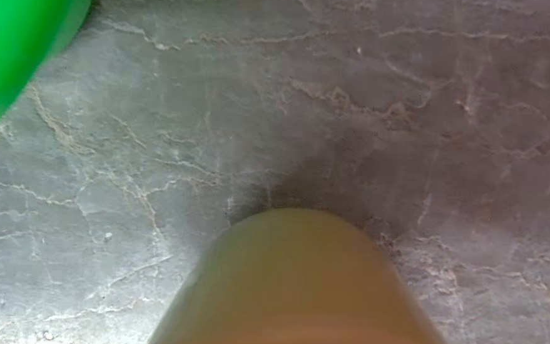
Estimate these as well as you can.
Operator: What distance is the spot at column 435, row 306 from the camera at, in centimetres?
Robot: Maybe 17.0 centimetres.
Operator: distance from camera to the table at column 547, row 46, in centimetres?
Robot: Estimated at 16.5 centimetres.
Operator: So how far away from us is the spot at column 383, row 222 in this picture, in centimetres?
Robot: That's 16.7 centimetres.
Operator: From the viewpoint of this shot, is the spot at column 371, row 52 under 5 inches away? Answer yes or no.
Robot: no
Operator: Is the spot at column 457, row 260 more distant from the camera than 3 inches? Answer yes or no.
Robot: yes
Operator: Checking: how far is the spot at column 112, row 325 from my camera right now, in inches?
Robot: The depth is 6.5 inches.
